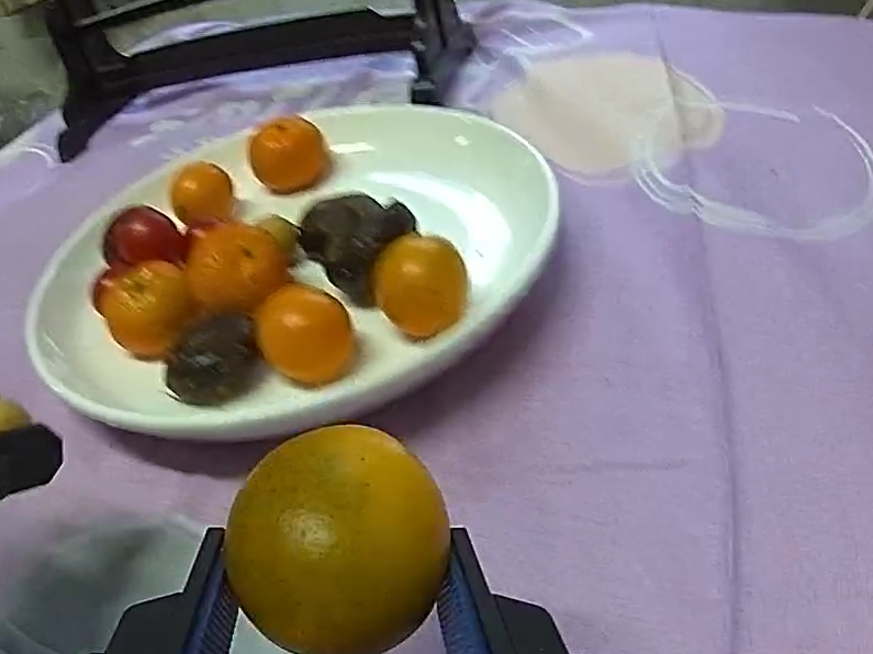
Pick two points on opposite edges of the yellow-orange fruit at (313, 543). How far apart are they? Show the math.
Actual span: about 3.6 cm
Endpoints: (224, 543), (450, 543)
Apparent span = 450 - 224 = 226 px
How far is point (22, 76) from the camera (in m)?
1.400
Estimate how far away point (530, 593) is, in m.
0.188
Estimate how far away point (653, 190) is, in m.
0.306
